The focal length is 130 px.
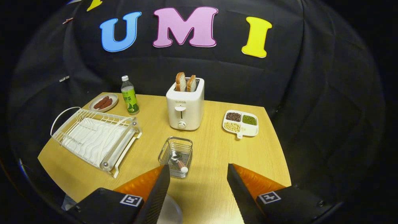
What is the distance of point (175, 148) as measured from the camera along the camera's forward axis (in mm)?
366

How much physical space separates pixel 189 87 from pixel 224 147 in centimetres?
26.8

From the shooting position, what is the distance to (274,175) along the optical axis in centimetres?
31.0

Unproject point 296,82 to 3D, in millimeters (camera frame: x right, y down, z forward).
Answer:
(633, -226, 651)

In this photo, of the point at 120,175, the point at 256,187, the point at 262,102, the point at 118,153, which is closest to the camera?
the point at 256,187

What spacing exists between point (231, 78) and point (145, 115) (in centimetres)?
52.3

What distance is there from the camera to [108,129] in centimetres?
45.1

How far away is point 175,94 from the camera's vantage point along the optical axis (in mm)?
426

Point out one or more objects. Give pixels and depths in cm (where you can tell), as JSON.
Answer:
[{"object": "pale round plate", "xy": [168, 217]}, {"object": "white wire dish rack", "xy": [96, 139]}, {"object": "green bottle", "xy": [130, 96], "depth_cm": 51.1}, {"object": "wooden table", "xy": [215, 201], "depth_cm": 25.6}, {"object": "small wire basket", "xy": [175, 156]}, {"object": "white toaster", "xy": [184, 105], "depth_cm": 42.0}]

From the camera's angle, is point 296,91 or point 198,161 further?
point 296,91

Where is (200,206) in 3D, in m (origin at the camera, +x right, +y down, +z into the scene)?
(0.006, 0.270, 0.244)

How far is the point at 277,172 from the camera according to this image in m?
0.318

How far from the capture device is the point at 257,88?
2.481 feet

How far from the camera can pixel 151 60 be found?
0.664 m

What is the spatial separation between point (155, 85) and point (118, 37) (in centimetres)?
46.2

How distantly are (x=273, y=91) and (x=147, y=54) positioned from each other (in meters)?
0.836

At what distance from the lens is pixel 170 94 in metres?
0.426

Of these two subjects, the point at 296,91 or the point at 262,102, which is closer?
the point at 296,91
